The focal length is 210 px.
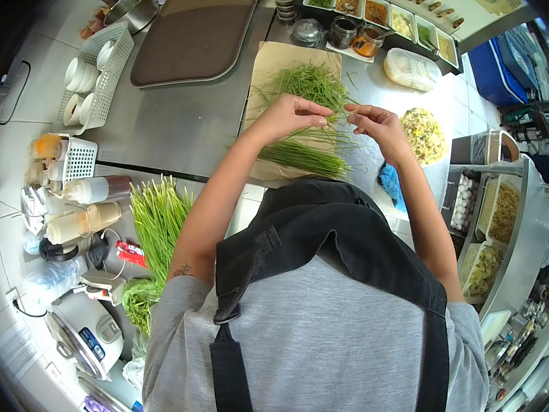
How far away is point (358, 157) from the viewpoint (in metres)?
0.447

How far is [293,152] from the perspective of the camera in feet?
1.466

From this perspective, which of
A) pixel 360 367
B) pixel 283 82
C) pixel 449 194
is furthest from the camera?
pixel 449 194

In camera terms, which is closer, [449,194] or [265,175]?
[265,175]

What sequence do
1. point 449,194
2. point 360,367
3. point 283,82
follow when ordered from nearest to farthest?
point 360,367, point 283,82, point 449,194

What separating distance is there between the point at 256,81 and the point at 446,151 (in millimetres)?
502

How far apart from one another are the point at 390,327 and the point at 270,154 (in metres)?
0.400

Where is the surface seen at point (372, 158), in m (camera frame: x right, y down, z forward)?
(0.227, -0.113, 0.446)

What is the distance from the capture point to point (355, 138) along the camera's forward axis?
44.4cm

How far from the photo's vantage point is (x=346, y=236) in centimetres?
21.9

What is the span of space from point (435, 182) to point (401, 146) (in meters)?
0.277

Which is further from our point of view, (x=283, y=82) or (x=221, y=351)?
(x=283, y=82)

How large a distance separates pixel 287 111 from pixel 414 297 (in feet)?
0.985

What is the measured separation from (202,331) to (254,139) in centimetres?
26.2

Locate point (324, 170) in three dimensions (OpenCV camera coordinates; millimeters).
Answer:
(106, -77, 441)

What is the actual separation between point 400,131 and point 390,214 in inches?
9.52

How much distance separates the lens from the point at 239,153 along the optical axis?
12.12 inches

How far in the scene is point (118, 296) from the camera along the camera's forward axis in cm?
49.8

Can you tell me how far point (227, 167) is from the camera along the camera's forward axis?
31.0cm

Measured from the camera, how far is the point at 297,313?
0.152 m

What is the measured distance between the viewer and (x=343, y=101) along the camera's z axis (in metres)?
0.426

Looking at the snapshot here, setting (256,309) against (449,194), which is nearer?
(256,309)

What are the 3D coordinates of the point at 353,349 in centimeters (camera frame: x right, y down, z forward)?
(6.2, 11.3, 12.9)
